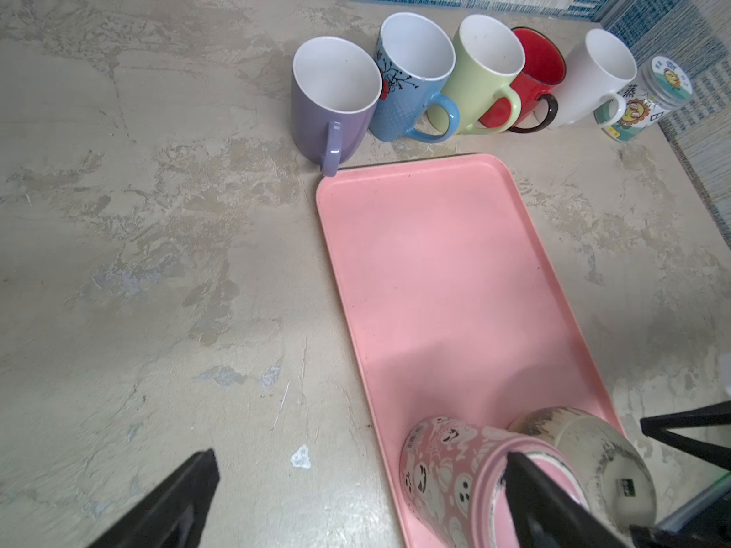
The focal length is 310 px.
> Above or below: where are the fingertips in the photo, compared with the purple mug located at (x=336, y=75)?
In the photo, the fingertips are below the purple mug located at (x=336, y=75).
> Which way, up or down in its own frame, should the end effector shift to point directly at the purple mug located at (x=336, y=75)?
In the gripper's frame, the vertical direction toward the purple mug located at (x=336, y=75) is up.
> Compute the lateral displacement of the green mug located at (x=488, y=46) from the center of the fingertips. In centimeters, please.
Should be 16.1 centimeters right.
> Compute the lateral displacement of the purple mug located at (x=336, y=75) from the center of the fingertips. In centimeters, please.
Should be 2.0 centimeters left.
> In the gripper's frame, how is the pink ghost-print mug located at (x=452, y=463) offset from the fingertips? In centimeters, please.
It's 6.6 centimeters right, 12.2 centimeters down and 6.9 centimeters forward.
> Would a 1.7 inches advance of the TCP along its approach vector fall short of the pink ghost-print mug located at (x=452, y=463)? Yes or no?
yes
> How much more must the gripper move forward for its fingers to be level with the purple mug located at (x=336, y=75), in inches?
Estimated 12.5 inches.
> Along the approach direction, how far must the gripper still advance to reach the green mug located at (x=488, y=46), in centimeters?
That'd be 37.5 centimeters.
